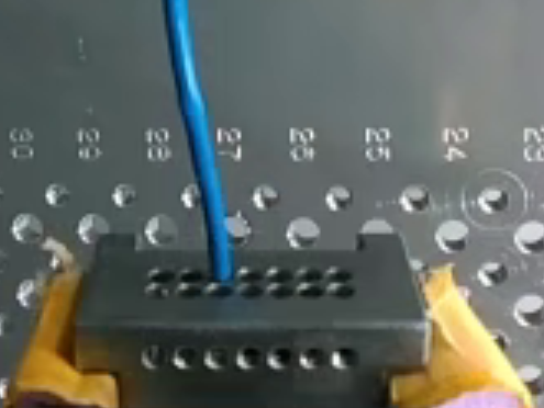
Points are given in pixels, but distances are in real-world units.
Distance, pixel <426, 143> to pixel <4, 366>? 141 mm
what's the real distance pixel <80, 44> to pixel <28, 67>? 17 mm
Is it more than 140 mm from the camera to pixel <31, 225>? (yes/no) yes
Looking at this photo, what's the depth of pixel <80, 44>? 267 mm
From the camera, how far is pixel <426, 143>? 260 mm
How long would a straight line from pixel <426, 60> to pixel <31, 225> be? 121 mm
